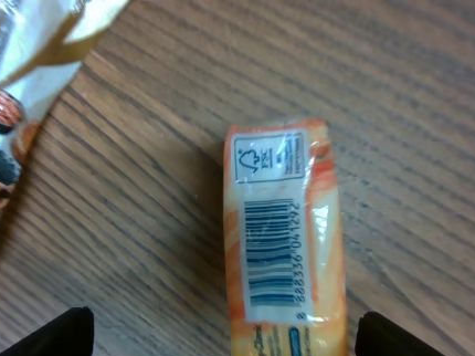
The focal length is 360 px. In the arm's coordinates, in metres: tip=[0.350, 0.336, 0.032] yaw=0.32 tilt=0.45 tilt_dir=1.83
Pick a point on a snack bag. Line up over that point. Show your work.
Snack bag: at (281, 194)
Going straight down, the gripper lands at: (226, 329)
Offset right in the picture ≈ 0.012 m
Offset up in the picture ≈ 0.035 m
Picture right, in the arm's axes = (cos(yaw), sin(yaw)) = (cos(0.32), sin(0.32)) = (0.949, 0.315)
Picture up, in the arm's axes = (-sin(yaw), cos(yaw)) = (-0.315, 0.949)
Move = offset right · picture right + offset up · picture up = 0.012 · (0.949, 0.315) + 0.035 · (-0.315, 0.949) = (0.000, 0.037) m
Goal = tip + move = (0.350, 0.336) + (0.000, 0.037) = (0.350, 0.373) m
Length of the move = √(0.000² + 0.037²) = 0.037 m
Lined up to begin with (within 0.02 m)? 0.037 ≥ 0.02, so no
